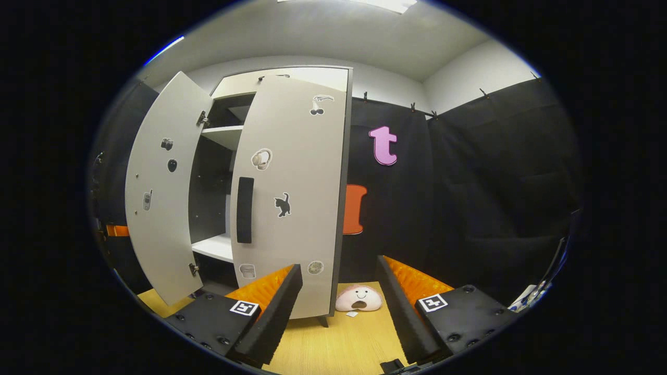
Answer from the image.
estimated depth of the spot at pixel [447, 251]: 83.8 cm
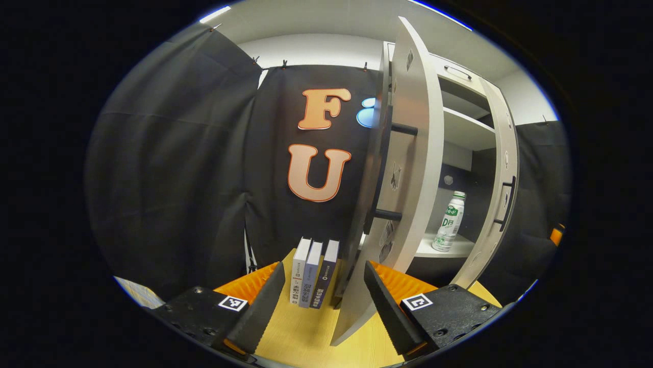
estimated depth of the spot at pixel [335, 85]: 83.0 cm
